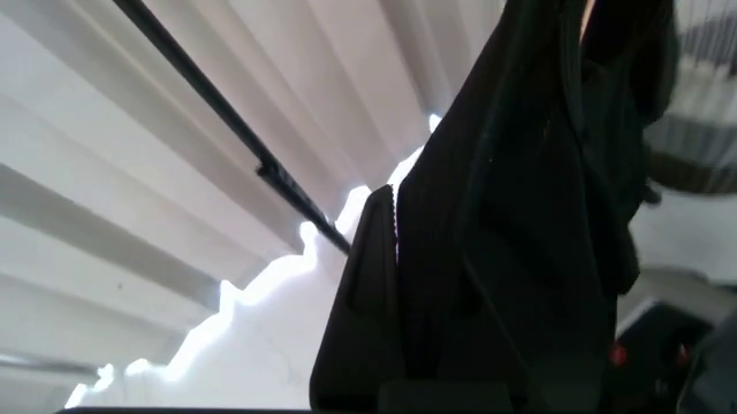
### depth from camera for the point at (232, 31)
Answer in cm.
84.8 cm

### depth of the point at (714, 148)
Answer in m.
0.807 m

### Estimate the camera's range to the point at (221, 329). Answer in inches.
50.9 in

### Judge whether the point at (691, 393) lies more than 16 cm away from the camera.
Yes

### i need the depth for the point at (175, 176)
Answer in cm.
94.2 cm

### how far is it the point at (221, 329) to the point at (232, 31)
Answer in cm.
95.3 cm

